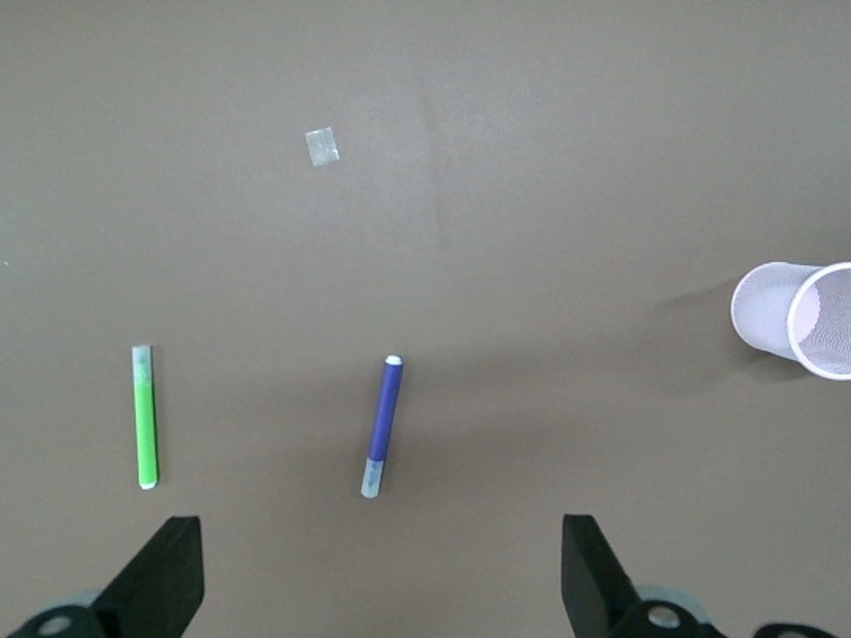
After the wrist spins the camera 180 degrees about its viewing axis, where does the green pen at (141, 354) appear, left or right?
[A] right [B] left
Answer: [A]
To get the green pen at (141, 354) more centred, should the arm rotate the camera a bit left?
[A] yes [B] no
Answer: [A]
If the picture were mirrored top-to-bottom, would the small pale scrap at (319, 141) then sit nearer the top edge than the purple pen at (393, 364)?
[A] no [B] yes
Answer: [A]
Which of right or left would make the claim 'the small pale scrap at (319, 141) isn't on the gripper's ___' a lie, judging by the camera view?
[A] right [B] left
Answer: [B]
